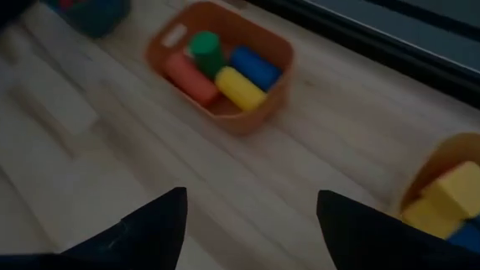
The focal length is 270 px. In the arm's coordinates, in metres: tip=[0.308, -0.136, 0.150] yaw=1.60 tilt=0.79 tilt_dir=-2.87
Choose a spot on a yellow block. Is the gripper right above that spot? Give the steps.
Yellow block: pixel (461, 193)
Going straight down, the gripper lands at: (281, 238)
Gap right in the picture ≈ 0.128 m
Gap up in the picture ≈ 0.021 m
Picture right, in the arm's axes = (cos(yaw), sin(yaw)) = (cos(1.60), sin(1.60)) = (-0.029, 1.000)
Picture up, in the arm's axes = (-sin(yaw), cos(yaw)) = (-1.000, -0.029)
Move = gap right × picture right + gap up × picture up = 0.128 × (-0.029, 1.000) + 0.021 × (-1.000, -0.029) = (-0.025, 0.127) m
Goal = tip + move = (0.308, -0.136) + (-0.025, 0.127) = (0.283, -0.009) m
Length of the move = √((-0.025)² + 0.127²) = 0.129 m
Lined up (within 0.02 m)? 0.129 ≥ 0.02, so no
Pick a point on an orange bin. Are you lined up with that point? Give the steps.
Orange bin: pixel (204, 16)
Going straight down, the gripper lands at: (281, 238)
Gap right in the picture ≈ -0.069 m
Gap up in the picture ≈ 0.248 m
Picture right, in the arm's axes = (cos(yaw), sin(yaw)) = (cos(1.60), sin(1.60)) = (-0.029, 1.000)
Picture up, in the arm's axes = (-sin(yaw), cos(yaw)) = (-1.000, -0.029)
Move = gap right × picture right + gap up × picture up = -0.069 × (-0.029, 1.000) + 0.248 × (-1.000, -0.029) = (-0.246, -0.076) m
Goal = tip + move = (0.308, -0.136) + (-0.246, -0.076) = (0.062, -0.212) m
Length of the move = √((-0.246)² + (-0.076)²) = 0.257 m
Lined up (within 0.02 m)? 0.257 ≥ 0.02, so no
